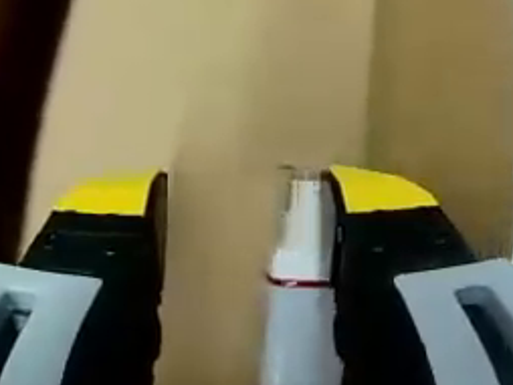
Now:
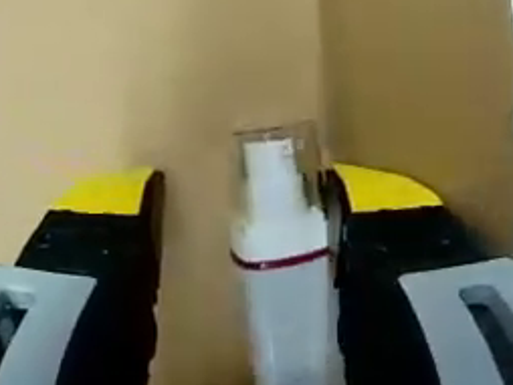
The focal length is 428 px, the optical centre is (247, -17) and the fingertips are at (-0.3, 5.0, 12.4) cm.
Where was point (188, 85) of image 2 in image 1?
[244, 120]
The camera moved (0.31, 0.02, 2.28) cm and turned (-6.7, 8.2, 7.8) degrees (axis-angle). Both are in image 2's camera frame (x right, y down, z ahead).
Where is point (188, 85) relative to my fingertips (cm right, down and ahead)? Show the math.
Same point in image 1: (244, 120)
Lens distortion: too large to triangulate
Depth ≈ 13.6 cm
Right of the camera ≈ -1.9 cm
Down from the camera ≈ 3.4 cm
From the fingertips = (right, down, depth) − fingertips = (-1.9, 3.4, 13.6) − (-0.3, 5.0, 12.4) = (-1.6, -1.6, 1.2) cm
Is that point where the fingertips would close? maybe
